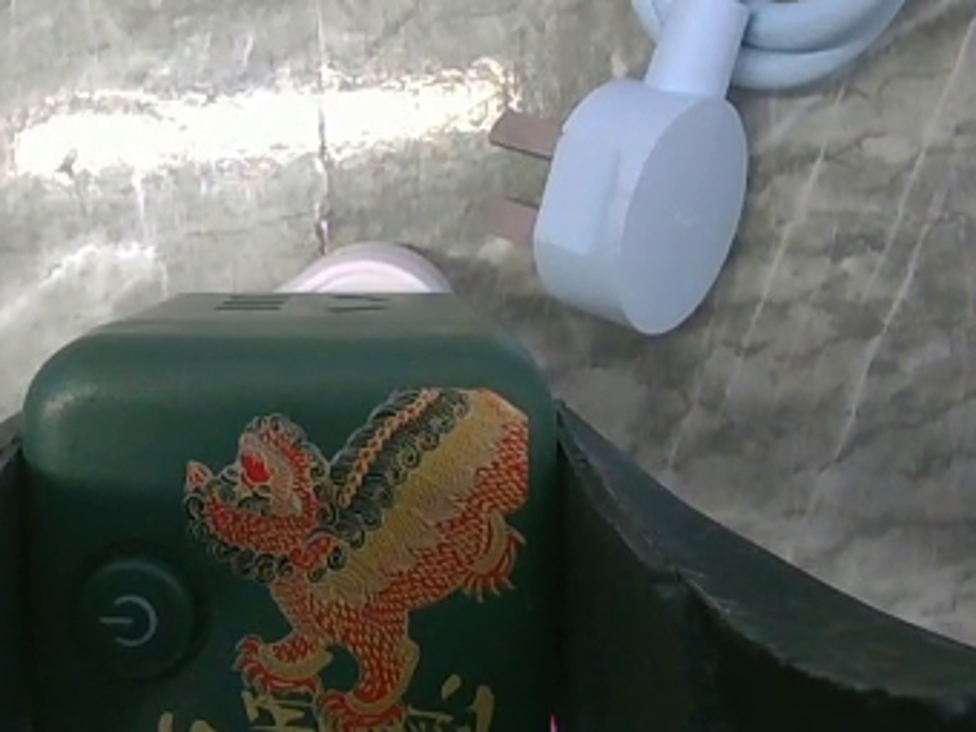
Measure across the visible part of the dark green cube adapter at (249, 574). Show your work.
Real span ≈ 5.5 cm
Opposite edges: (30, 574), (555, 574)
Span in pixels = 555 − 30 = 525 px
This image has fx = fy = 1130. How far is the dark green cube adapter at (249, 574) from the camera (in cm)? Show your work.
Distance = focal length × real span / span in pixels = 1130 × 5.5 / 525 = 11.8 cm
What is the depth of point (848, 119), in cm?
18.0
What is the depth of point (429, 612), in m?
0.114
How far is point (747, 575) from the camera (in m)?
0.090
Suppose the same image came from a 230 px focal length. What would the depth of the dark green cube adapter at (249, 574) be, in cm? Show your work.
Distance = focal length × real span / span in pixels = 230 × 5.5 / 525 = 2.4 cm
